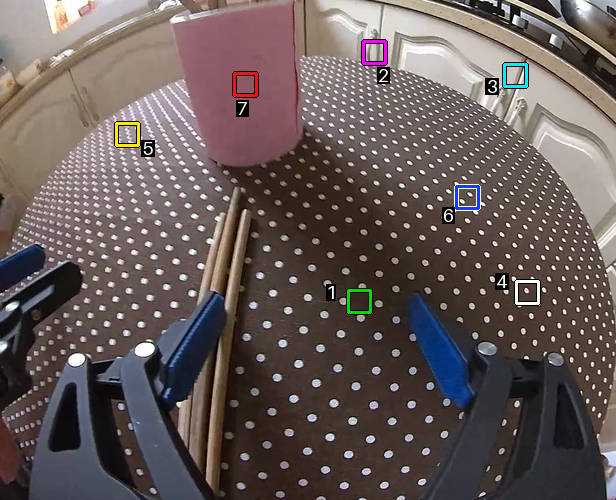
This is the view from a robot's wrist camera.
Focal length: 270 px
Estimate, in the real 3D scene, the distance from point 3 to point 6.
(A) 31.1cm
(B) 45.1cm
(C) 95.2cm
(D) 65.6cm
(B) 45.1cm
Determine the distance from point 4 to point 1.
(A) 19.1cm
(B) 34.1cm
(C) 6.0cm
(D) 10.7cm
(D) 10.7cm
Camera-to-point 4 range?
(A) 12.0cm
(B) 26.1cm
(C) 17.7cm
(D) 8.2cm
(A) 12.0cm
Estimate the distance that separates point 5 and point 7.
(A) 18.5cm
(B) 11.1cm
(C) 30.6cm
(A) 18.5cm
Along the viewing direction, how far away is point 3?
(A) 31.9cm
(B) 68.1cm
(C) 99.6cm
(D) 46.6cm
(A) 31.9cm
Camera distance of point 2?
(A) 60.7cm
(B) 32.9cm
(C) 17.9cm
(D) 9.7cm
(A) 60.7cm
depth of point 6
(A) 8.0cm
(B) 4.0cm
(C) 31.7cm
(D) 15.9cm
(D) 15.9cm
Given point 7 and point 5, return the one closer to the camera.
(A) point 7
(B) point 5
(A) point 7
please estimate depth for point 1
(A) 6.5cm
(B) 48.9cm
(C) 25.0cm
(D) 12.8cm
(D) 12.8cm
